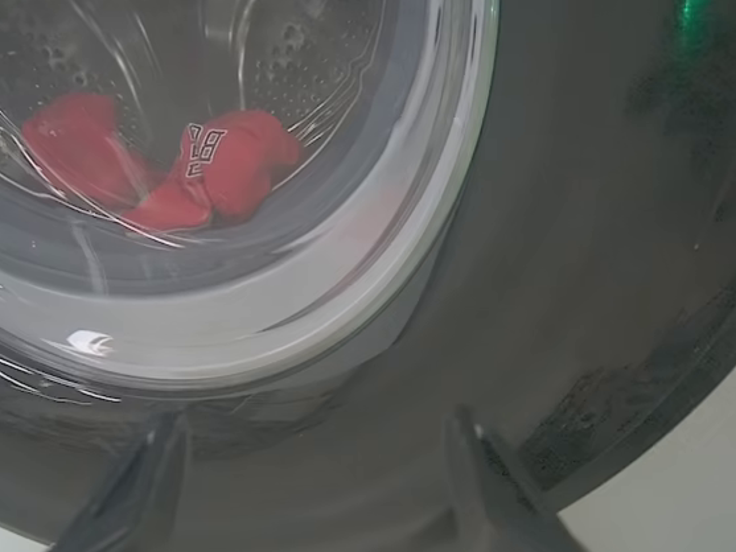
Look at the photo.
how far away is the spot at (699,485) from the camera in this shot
75.7 cm.
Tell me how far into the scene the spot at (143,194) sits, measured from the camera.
41.4 cm.
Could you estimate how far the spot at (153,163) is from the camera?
41.6 cm.
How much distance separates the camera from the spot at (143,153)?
41.5 cm.
